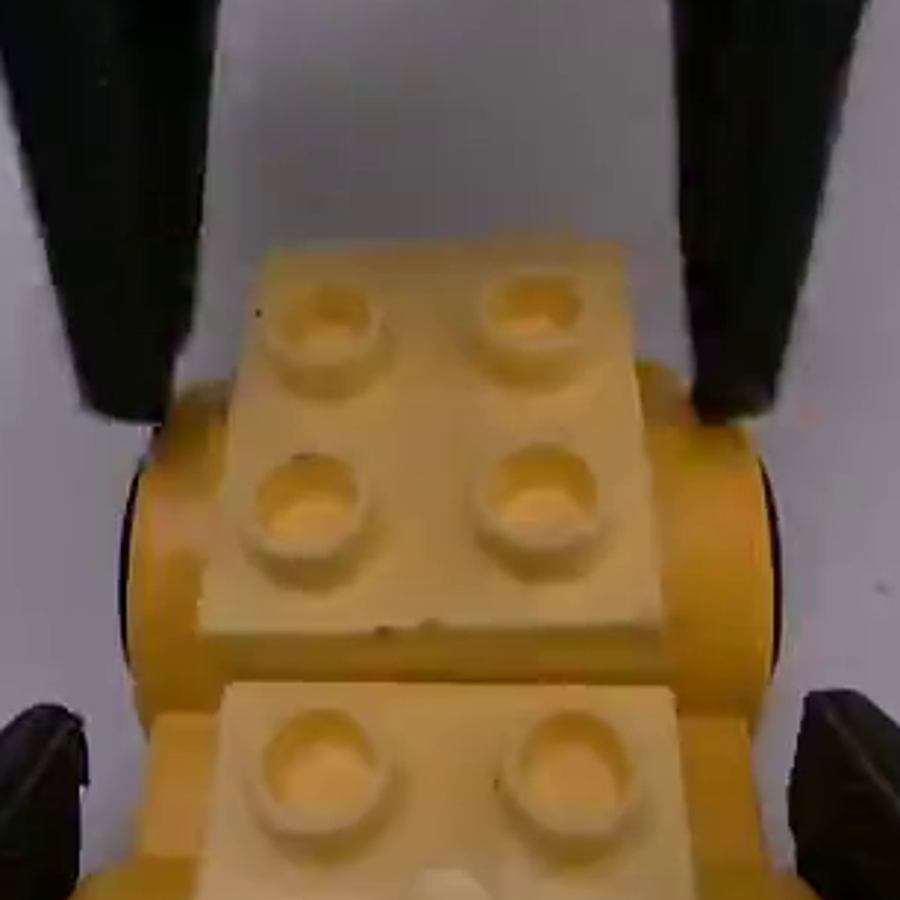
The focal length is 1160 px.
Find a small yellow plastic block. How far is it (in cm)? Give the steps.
Pixel: (439, 860)
Edges: (201, 860), (689, 860)
Size in the image = 689 - 201 = 488 px
Real size: about 3.1 cm
Depth = focal length * real size / size in the image = 1160 * 3.1 / 488 = 7.4 cm
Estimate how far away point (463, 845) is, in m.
0.07
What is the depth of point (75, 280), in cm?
9.2
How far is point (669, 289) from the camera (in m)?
0.16
